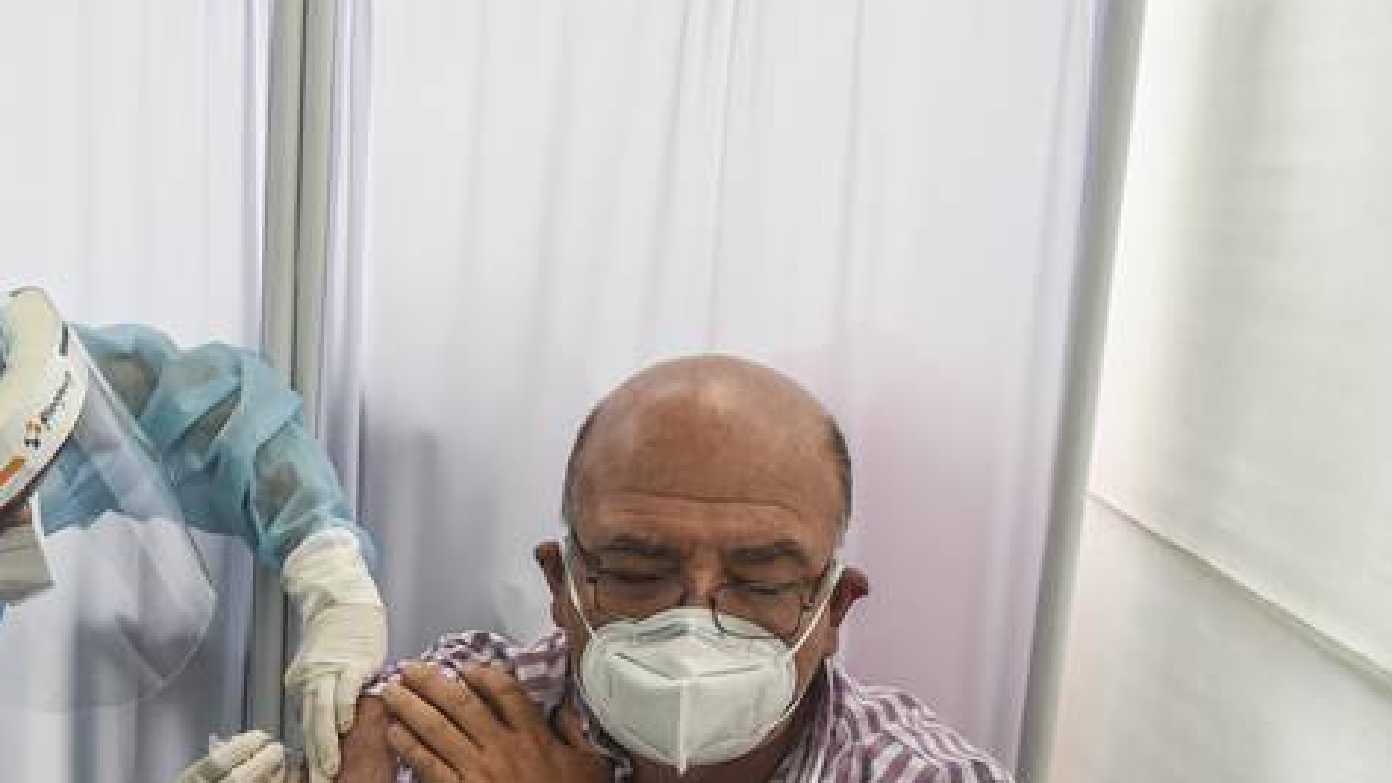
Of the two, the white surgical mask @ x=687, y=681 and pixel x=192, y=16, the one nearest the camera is the white surgical mask @ x=687, y=681.
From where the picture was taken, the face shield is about 1.94 m away.
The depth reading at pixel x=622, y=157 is 1.98 m.
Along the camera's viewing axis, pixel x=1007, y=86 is 1.92 m out.
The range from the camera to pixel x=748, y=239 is 1.98 m.
